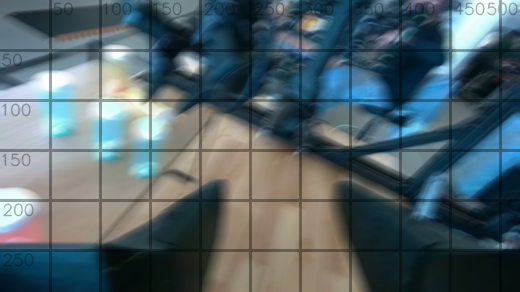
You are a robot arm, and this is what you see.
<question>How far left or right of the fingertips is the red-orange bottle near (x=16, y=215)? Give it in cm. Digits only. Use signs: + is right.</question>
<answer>-15.0</answer>
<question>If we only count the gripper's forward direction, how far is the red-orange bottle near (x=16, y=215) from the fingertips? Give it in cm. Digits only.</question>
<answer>2.9</answer>
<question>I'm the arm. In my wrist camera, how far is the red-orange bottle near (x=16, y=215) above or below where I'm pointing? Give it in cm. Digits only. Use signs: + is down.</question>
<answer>3.1</answer>
